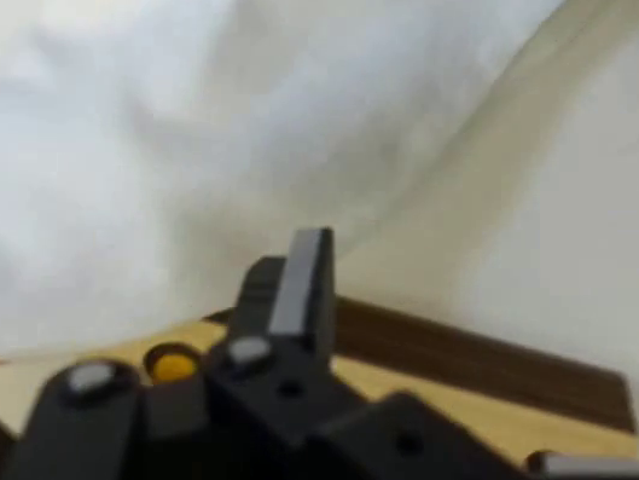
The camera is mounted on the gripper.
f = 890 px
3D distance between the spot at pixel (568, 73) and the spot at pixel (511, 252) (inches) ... 3
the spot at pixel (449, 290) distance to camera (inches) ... 12
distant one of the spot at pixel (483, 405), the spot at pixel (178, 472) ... spot at pixel (483, 405)
